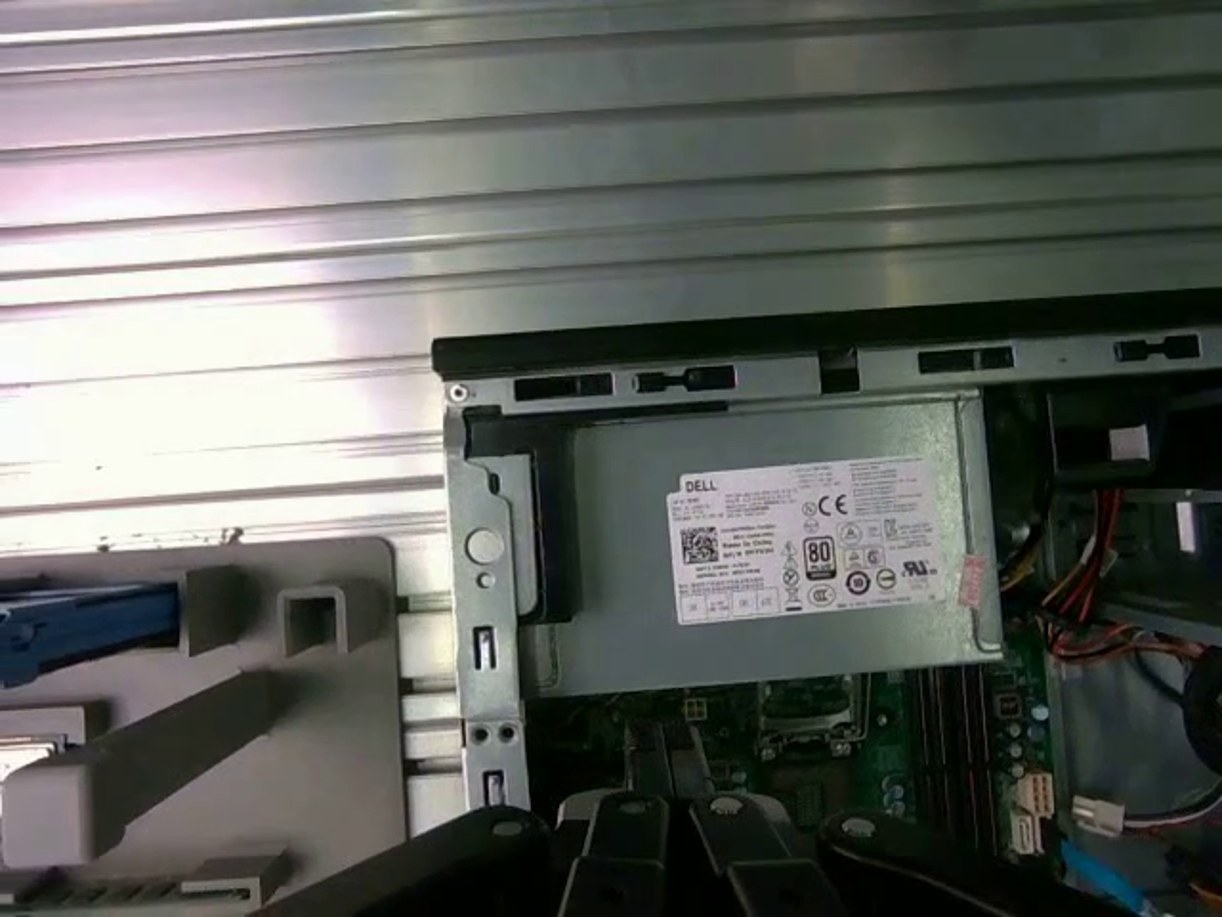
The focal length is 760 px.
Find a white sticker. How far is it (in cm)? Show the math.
Pixel: (791, 539)
Edges: (673, 550), (935, 527)
Size in pixels = sqrt((935 - 673)^2 + (550 - 527)^2) = 263 px
Physical size ≈ 7.6 cm
Depth = focal length * physical size / size in pixels = 760 * 7.6 / 263 = 22.0 cm
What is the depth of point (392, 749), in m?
0.362
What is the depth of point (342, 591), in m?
0.327
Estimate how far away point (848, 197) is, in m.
0.383
